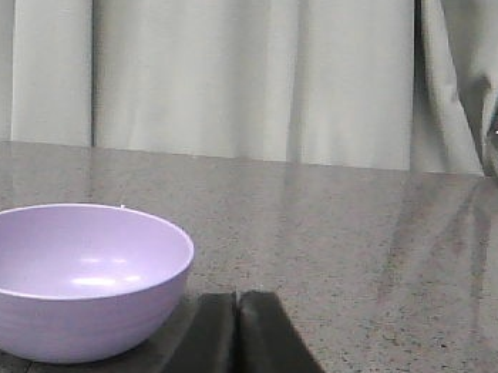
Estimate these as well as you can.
Q1. How far forward along the gripper's axis does the small lavender plastic bowl @ x=71, y=282 sit relative to the gripper's fingertips (inches)?
A1. Approximately 11 inches.

Q2. Relative to my gripper, is the small lavender plastic bowl @ x=71, y=282 on the left or the right?
A2. Left, that's it.

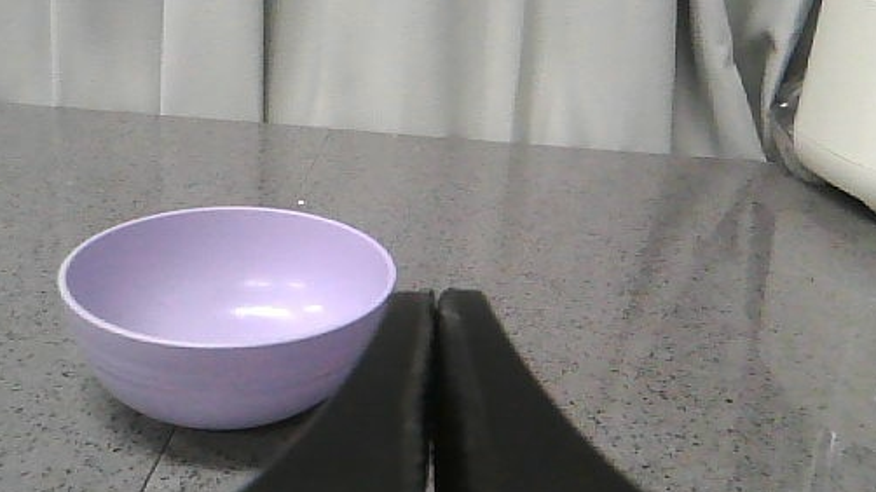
Q3. How far forward along the gripper's axis does the small lavender plastic bowl @ x=220, y=318 sit relative to the gripper's fingertips (inches)?
A3. Approximately 10 inches.

Q4. Relative to my gripper, is the small lavender plastic bowl @ x=220, y=318 on the left or the right?
A4. Left, that's it.

